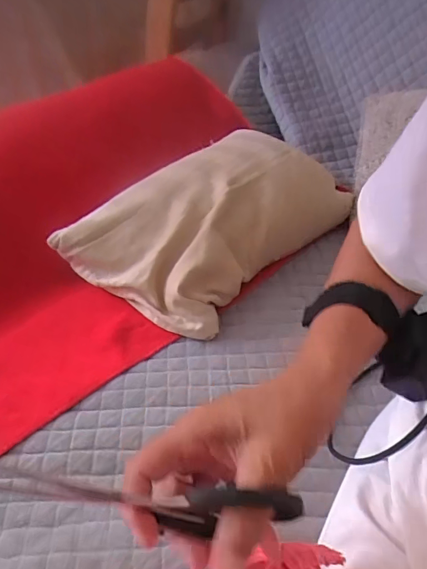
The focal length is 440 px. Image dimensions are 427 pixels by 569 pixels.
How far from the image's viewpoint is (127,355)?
1.682ft

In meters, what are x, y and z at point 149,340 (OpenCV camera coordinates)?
(-0.078, 0.067, 0.527)

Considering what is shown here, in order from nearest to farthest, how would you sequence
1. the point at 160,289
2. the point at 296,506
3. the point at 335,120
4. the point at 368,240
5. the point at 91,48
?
the point at 296,506
the point at 368,240
the point at 160,289
the point at 335,120
the point at 91,48

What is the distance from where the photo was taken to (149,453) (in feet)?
0.771

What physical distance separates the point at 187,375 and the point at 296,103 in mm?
616

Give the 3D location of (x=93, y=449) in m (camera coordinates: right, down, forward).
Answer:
(-0.117, 0.161, 0.425)

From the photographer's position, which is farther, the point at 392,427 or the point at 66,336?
the point at 66,336

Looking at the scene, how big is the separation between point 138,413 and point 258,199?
0.349m

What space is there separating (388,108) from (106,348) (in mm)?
594

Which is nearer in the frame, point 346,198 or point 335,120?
point 346,198

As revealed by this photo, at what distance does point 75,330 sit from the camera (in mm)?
567

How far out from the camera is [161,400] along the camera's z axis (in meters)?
0.462

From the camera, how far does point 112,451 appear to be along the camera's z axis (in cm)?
42.4

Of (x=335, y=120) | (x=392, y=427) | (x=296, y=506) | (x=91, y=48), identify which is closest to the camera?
(x=296, y=506)

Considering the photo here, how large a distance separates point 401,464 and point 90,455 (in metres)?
0.276

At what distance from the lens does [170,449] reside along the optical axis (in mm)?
234

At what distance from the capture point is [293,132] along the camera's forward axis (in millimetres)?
834

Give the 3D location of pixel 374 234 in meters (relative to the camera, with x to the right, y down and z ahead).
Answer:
(0.116, -0.036, 0.316)

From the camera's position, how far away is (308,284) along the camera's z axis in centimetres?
60.6

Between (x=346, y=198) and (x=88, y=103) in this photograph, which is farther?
(x=88, y=103)

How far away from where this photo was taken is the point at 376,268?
1.078ft

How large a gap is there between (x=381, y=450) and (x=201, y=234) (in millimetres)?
309

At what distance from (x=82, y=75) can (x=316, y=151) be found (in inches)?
28.46
